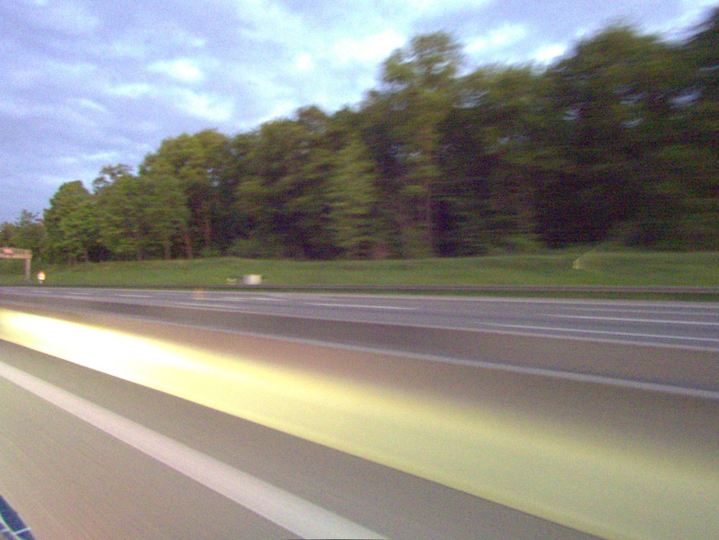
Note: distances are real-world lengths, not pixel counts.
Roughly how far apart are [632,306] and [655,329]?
29.0 ft

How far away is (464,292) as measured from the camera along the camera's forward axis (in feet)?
99.4

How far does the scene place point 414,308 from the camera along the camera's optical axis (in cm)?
1985

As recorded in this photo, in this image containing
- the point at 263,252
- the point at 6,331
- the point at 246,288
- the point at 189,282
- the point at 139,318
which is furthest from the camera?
the point at 263,252

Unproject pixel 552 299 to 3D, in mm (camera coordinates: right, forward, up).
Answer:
(10710, 25523, -1610)

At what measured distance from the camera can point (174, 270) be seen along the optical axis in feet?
206

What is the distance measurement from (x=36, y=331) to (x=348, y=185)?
3486 centimetres

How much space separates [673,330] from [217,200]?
71.9 meters

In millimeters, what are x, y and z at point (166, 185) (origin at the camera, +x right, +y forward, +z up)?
(-28349, 64333, 11976)

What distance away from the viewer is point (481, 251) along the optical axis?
44.2 metres

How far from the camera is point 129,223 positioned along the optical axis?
68.8 m

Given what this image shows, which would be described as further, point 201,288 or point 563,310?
point 201,288

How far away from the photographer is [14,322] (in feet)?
34.3

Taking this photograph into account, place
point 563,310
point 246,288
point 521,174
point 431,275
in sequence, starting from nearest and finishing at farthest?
point 563,310, point 431,275, point 246,288, point 521,174

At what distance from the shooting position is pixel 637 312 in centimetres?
1671

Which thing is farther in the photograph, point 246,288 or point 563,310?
point 246,288

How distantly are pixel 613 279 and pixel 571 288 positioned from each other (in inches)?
138

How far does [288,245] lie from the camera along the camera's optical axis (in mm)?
60009

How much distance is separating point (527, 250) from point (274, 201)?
42281 mm

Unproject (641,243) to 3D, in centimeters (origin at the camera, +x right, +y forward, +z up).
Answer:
(2369, 3874, 215)

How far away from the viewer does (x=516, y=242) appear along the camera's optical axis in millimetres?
40800

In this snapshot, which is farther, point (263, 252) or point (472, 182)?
point (263, 252)

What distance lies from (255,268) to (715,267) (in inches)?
1626
